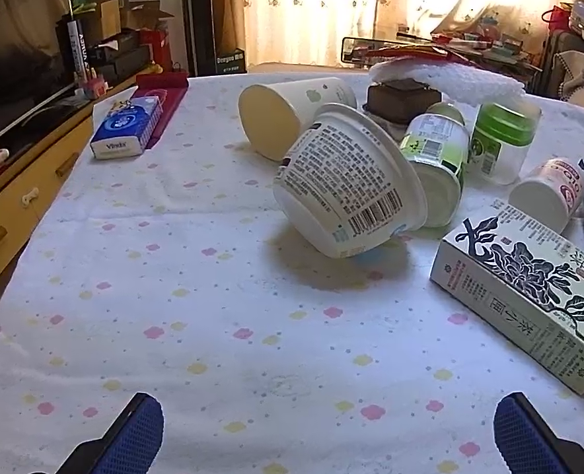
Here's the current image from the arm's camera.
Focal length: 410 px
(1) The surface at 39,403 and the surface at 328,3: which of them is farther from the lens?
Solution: The surface at 328,3.
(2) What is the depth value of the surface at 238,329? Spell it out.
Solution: Twenty-one centimetres.
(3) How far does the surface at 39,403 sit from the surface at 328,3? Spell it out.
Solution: Two hundred eighty-three centimetres.
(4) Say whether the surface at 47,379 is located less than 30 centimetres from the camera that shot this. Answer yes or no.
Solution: Yes.
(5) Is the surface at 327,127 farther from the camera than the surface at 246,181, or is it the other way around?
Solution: The surface at 246,181.
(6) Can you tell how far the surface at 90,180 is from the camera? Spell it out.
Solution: Thirty-three centimetres.
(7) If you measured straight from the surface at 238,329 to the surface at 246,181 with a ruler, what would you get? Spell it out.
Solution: Fourteen centimetres.
